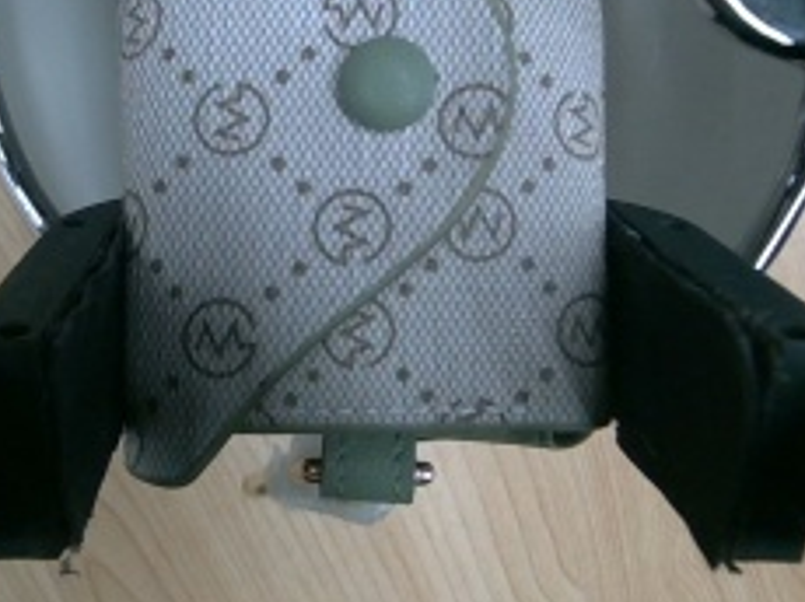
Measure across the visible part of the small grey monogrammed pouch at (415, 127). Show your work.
Physical size ≈ 5.3 cm
Edge pixels: (128, 133), (601, 124)
Size in pixels = √((601 − 128)² + (133 − 124)²) = 473 px
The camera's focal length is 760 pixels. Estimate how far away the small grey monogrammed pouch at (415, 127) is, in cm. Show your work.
Distance = focal length × physical size ÷ size in pixels = 760 × 5.3 ÷ 473 = 8.5 cm
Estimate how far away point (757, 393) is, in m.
0.066
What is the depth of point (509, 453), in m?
0.237
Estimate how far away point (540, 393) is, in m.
0.085
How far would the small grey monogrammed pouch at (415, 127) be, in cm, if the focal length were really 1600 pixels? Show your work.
Distance = focal length × physical size ÷ size in pixels = 1600 × 5.3 ÷ 473 = 17.9 cm
